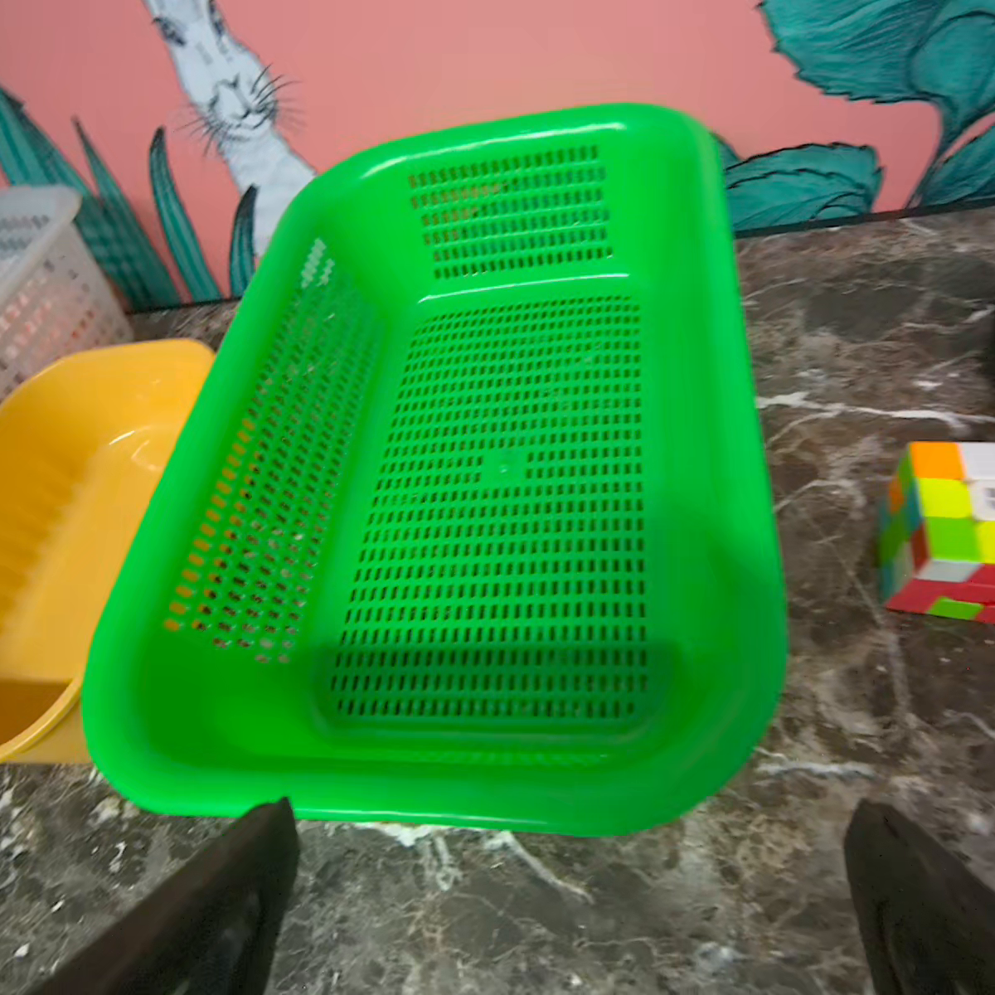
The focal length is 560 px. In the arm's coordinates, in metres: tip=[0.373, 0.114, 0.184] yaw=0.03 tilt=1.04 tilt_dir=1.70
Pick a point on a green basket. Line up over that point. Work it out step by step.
Green basket: pixel (444, 609)
Where the gripper would land: (637, 869)
Error right in the picture ~ -0.098 m
Error up in the picture ~ 0.114 m
Picture right, in the arm's axes = (cos(yaw), sin(yaw)) = (cos(0.03), sin(0.03)) = (1.000, 0.030)
Picture up, in the arm's axes = (-sin(yaw), cos(yaw)) = (-0.030, 1.000)
Move = error right * picture right + error up * picture up = -0.098 * (1.000, 0.030) + 0.114 * (-0.030, 1.000) = (-0.101, 0.111) m
Goal = tip + move = (0.373, 0.114) + (-0.101, 0.111) = (0.272, 0.225) m
Distance to move = sqrt((-0.101)**2 + 0.111**2) = 0.150 m
Lined up to begin with (within 0.02 m)? 0.150 >= 0.02, so no
